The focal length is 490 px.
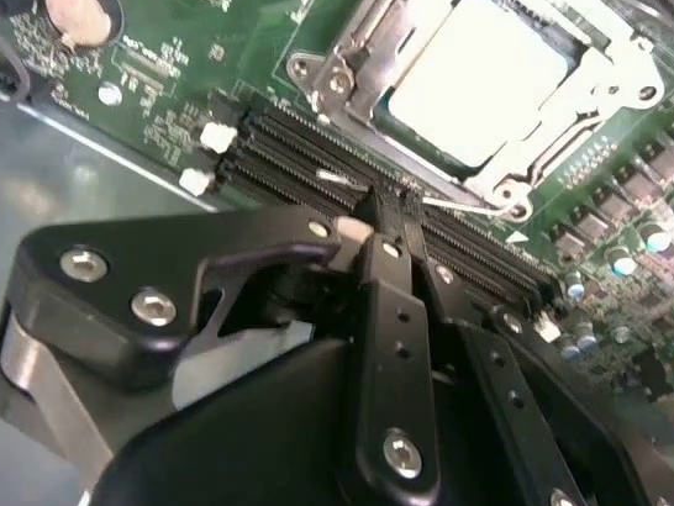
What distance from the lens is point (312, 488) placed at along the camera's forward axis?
0.061 m

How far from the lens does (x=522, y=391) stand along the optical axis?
87 millimetres

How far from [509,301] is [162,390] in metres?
0.165

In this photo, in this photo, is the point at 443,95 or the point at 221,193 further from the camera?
the point at 221,193

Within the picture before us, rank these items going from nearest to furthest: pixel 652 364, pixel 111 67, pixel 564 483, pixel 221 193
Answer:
1. pixel 564 483
2. pixel 111 67
3. pixel 221 193
4. pixel 652 364

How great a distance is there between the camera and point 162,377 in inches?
2.81

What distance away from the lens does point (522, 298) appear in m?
0.202

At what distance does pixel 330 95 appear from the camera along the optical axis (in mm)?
157

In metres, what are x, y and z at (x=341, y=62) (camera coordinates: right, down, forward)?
(0.001, -0.059, 0.149)

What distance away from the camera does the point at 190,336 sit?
0.233ft

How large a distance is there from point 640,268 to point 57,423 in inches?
7.89

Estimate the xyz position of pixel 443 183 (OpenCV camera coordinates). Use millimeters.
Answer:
(38, -25, 174)

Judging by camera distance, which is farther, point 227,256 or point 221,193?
point 221,193

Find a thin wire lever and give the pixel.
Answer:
(472, 209)

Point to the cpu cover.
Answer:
(337,66)

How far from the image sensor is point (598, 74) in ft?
0.458

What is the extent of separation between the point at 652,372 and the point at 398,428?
0.196m

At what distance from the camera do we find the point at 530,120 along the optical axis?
0.495 ft
